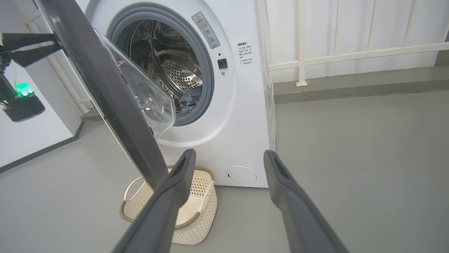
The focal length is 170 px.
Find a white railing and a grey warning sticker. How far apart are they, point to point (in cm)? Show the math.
White railing: at (350, 56), depth: about 99.9 cm
Grey warning sticker: at (206, 29), depth: about 37.5 cm
Difference across the image: about 82.6 cm
Depth difference = 99.9 - 37.5 = 62.4 cm
Straight-line distance = sqrt(difference across the image^2 + depth difference^2) = sqrt(82.6^2 + 62.4^2) = 103.5 cm
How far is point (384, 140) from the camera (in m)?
0.649
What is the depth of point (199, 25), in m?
0.374
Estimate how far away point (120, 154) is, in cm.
102.0
